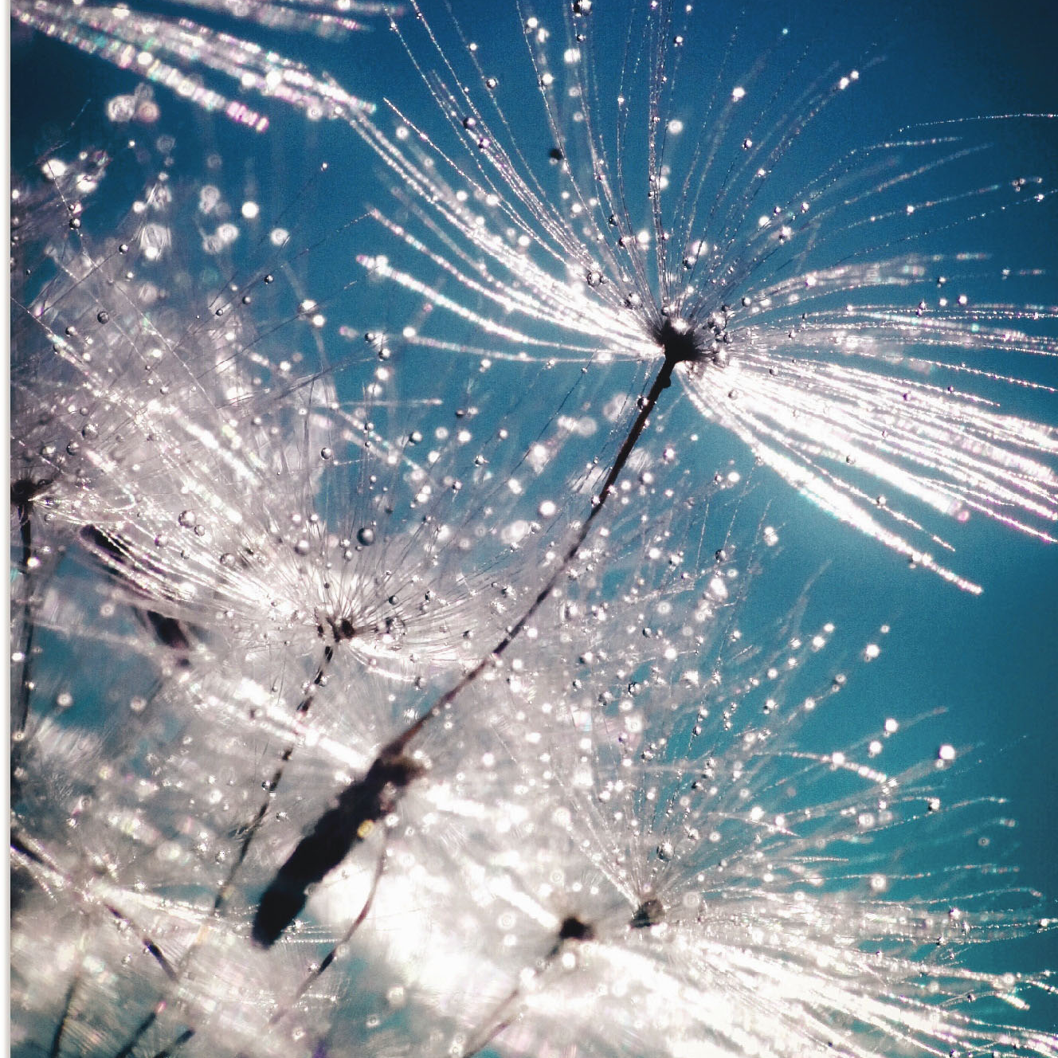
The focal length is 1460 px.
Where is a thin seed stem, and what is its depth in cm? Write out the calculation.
Position in the image: (393, 760)
Opposite edges: (258, 942), (675, 357)
Size in pixels = √((675 - 258)² + (942 - 357)²) = 718 px
True size ≈ 1.1 cm
Distance = focal length · true size / size in pixels = 1460 · 1.1 / 718 = 2.2 cm
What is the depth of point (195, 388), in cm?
2.4
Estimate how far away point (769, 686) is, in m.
0.024
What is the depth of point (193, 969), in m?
0.023
